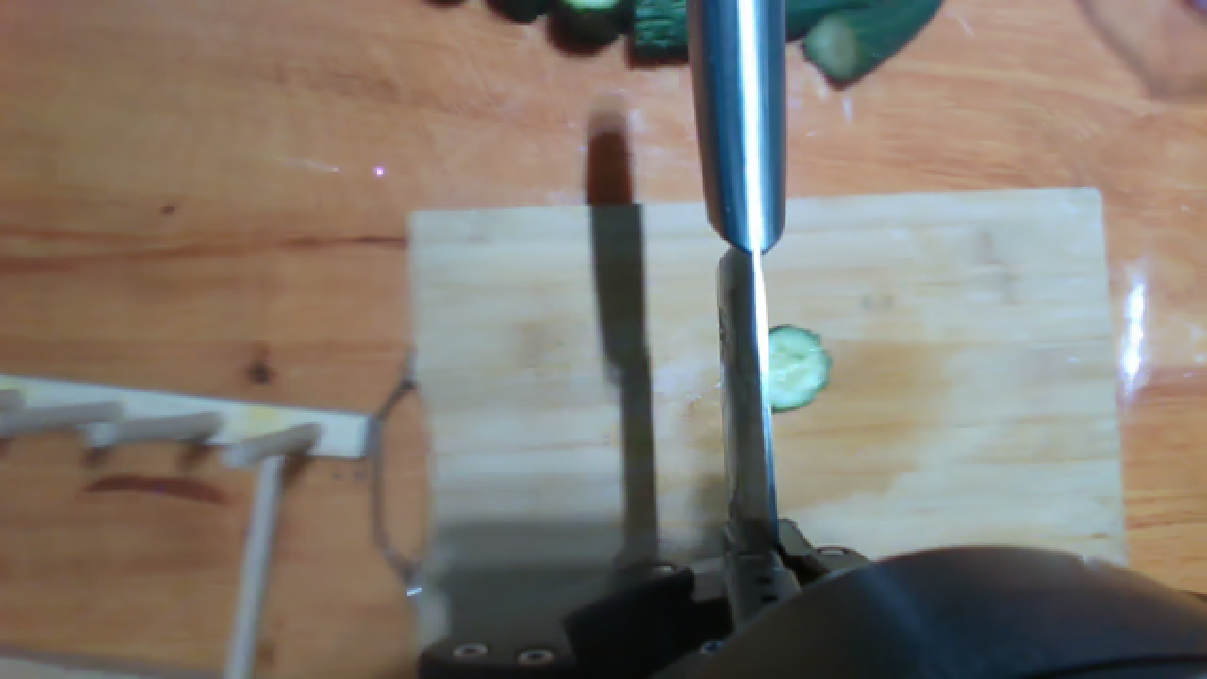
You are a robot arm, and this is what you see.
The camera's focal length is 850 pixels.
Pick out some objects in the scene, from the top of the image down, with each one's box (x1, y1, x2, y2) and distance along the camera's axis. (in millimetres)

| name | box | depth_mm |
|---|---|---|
| green cucumber piece | [803, 0, 943, 83] | 402 |
| wooden cutting board | [411, 189, 1124, 596] | 390 |
| cucumber slice | [769, 326, 832, 413] | 384 |

